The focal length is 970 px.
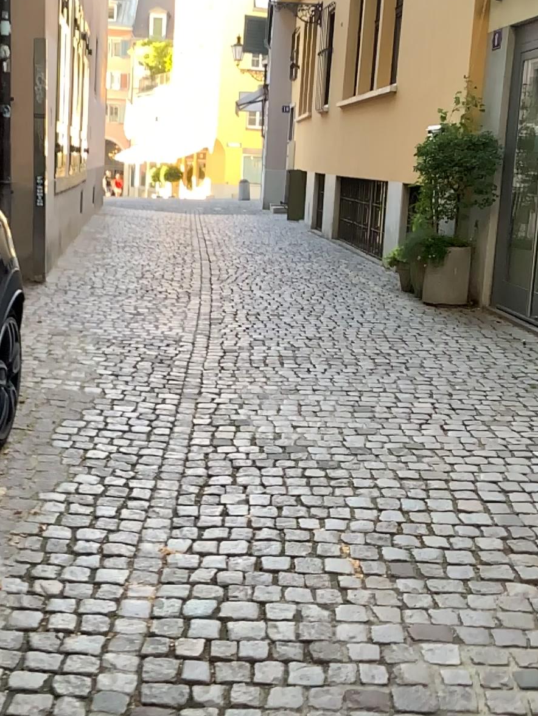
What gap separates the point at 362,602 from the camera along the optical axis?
9.32 ft

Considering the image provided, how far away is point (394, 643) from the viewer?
8.59 feet

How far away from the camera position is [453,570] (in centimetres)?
307

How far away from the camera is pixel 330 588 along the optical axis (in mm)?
2931

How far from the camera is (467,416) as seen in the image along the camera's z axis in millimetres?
4774

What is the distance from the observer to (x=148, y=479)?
3806 millimetres

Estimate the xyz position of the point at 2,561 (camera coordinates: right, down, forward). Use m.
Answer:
(-0.81, 0.62, 2.98)

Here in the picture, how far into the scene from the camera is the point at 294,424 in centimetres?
458

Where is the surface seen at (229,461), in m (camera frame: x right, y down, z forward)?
(-0.16, 0.43, 4.06)

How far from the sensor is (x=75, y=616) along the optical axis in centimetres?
270

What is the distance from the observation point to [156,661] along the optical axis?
2494 millimetres

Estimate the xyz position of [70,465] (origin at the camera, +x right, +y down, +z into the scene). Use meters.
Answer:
(-0.79, 0.43, 3.90)
